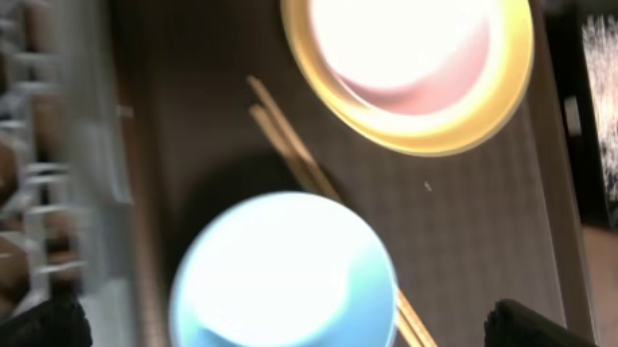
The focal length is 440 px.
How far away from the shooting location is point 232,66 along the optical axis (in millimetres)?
269

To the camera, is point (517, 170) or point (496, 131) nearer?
point (496, 131)

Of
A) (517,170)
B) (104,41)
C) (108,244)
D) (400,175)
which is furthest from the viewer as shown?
(517,170)

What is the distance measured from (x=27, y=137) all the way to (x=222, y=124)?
106 mm

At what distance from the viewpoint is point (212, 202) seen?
26.1 cm

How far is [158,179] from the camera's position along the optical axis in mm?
251

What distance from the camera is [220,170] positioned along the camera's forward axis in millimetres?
263

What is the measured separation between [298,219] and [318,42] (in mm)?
111

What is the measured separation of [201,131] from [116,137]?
49 mm

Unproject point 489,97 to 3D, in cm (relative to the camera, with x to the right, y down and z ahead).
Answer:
(12.8, -5.4, 31.7)

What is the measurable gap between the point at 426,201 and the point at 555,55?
0.491 feet

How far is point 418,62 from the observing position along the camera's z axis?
0.310m

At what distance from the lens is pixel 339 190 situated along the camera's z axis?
0.943 ft

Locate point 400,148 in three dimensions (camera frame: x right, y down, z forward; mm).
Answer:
(61, -17, 296)

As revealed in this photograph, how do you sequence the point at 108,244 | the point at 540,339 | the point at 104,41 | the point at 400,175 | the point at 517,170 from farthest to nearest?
the point at 517,170
the point at 400,175
the point at 104,41
the point at 108,244
the point at 540,339

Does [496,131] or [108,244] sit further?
[496,131]

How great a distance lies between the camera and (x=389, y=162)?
0.983ft

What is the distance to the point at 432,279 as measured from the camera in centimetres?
30.5

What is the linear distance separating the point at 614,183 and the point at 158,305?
0.358 m

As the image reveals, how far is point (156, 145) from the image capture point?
25.2 cm

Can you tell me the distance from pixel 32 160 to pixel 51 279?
0.064 metres

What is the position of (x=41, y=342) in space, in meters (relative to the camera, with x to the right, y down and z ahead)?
(-0.050, 0.031, 0.079)

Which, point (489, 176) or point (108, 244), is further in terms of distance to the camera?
point (489, 176)
